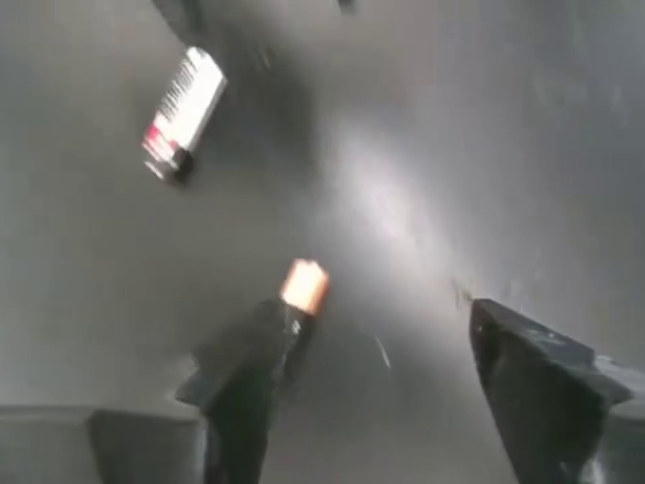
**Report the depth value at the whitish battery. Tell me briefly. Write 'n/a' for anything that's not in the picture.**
Looking through the camera, the whitish battery is about 17.4 cm away.

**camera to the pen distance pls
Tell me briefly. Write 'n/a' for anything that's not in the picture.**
n/a

